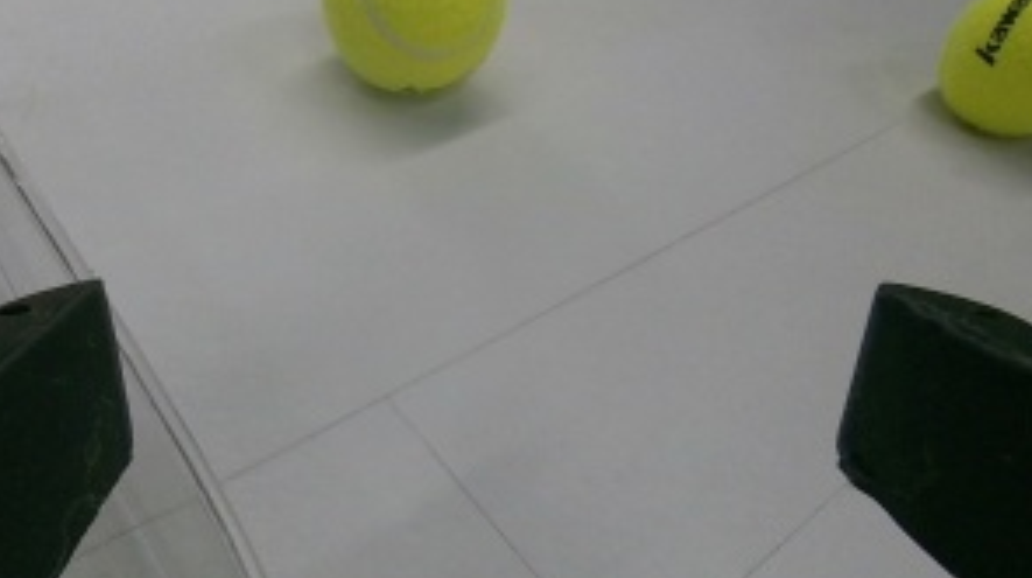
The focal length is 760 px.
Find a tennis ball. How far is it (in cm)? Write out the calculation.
Position in the image: (414, 8)
Edge pixels: (327, 24), (502, 24)
Size in the image = 502 − 327 = 175 px
Actual size ≈ 6.1 cm
Distance from the camera = focal length × actual size ÷ size in the image = 760 × 6.1 ÷ 175 = 26.5 cm
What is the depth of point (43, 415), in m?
0.075
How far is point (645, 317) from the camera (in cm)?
23.8
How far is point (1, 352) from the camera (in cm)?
7.2
